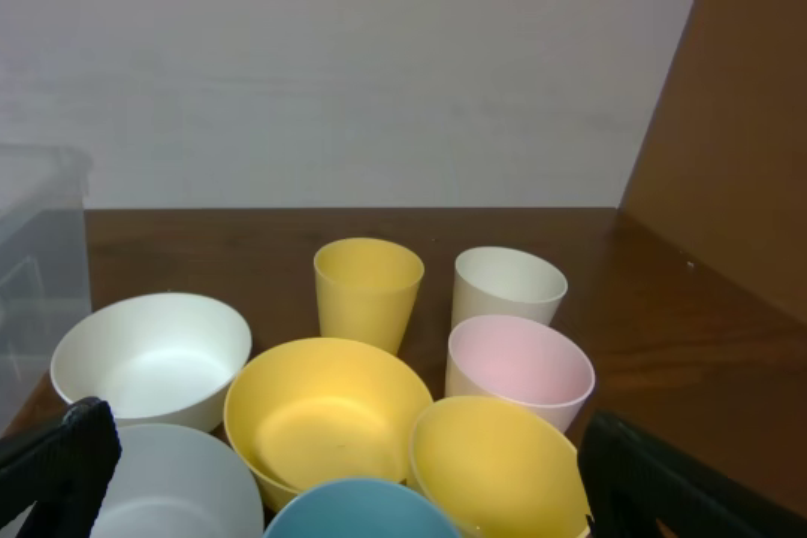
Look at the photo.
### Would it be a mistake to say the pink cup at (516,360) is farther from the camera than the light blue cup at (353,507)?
No.

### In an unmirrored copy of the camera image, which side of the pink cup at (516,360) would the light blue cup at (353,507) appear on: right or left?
Left.

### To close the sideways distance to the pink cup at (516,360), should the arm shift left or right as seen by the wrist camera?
Right.

